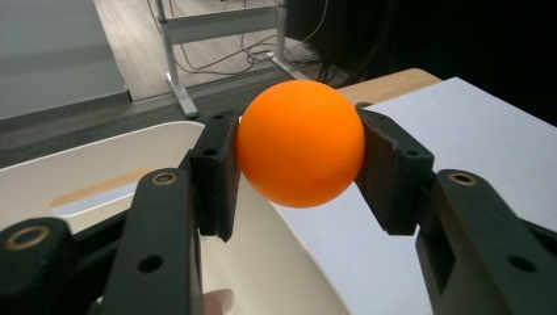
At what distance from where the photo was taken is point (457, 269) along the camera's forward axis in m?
0.061

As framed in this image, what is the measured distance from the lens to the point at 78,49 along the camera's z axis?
1.501 metres

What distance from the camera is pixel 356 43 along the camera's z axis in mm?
1895

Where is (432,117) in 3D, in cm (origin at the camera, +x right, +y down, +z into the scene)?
(28.5, -7.5, 52.4)

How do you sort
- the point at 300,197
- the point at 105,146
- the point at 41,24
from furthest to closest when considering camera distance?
1. the point at 41,24
2. the point at 105,146
3. the point at 300,197

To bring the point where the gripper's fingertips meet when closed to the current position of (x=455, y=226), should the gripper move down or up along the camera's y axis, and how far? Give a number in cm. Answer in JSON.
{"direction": "down", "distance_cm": 2.0}

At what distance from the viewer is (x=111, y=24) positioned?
272.5 cm

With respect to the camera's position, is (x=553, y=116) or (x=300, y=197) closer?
(x=300, y=197)

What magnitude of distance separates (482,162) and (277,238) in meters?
0.408

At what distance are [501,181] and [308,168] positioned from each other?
44.9cm

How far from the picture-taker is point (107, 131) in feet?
5.088

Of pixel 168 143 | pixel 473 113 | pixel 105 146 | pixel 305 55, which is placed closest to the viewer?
pixel 105 146

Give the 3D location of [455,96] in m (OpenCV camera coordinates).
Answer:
(0.367, -0.127, 0.588)

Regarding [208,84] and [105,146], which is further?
[208,84]

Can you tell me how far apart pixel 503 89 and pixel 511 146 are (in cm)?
97.8

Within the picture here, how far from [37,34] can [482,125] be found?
6.064 feet

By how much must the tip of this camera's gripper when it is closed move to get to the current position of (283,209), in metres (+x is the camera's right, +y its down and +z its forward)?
(0.001, 0.069, 0.247)

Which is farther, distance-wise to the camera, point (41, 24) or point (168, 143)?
point (41, 24)

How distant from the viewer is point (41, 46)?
1411 mm

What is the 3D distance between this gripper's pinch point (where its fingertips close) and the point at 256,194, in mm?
103

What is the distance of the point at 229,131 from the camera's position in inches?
3.71

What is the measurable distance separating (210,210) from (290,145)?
3.2cm

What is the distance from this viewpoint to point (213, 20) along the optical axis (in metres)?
1.768

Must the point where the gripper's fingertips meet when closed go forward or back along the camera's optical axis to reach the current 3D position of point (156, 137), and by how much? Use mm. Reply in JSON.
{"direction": "forward", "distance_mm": 126}

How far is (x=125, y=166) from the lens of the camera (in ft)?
0.763

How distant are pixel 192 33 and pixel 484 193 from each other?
6.326 feet

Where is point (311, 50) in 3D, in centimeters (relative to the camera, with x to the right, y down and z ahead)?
(29.4, -94.2, 249.7)
